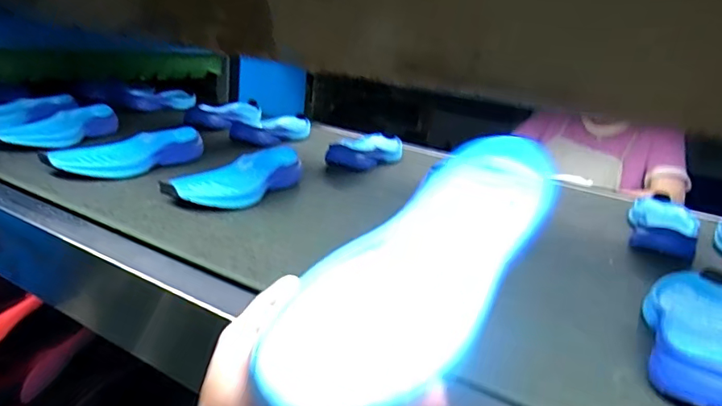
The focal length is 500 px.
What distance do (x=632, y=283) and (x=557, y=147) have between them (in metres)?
0.797

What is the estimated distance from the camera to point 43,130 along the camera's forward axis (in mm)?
814

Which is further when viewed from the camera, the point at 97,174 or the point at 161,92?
the point at 161,92

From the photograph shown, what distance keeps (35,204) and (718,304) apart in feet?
2.507

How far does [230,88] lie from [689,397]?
1219 mm

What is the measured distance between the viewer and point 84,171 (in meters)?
0.681

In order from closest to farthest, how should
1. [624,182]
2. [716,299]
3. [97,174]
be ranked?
[716,299], [97,174], [624,182]

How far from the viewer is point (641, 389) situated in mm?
392

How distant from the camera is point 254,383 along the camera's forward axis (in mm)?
250

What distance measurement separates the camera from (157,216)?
1.969 ft

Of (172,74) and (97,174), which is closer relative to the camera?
(97,174)

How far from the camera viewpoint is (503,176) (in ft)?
1.183

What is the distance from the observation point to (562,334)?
0.442 metres

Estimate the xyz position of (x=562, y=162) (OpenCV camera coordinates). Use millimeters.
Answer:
(520, -105, 1300)

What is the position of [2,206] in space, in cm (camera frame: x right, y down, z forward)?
(-40.6, 0.4, 56.8)

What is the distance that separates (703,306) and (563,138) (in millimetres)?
929

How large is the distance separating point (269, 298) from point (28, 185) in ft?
1.692

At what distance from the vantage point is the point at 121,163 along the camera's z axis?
2.378ft

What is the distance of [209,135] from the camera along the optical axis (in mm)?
961

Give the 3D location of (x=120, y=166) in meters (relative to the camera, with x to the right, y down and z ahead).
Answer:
(-0.346, -0.053, 0.722)

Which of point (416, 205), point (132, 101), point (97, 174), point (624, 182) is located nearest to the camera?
point (416, 205)

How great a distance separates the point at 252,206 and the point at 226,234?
98 mm

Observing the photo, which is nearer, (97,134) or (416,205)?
(416,205)
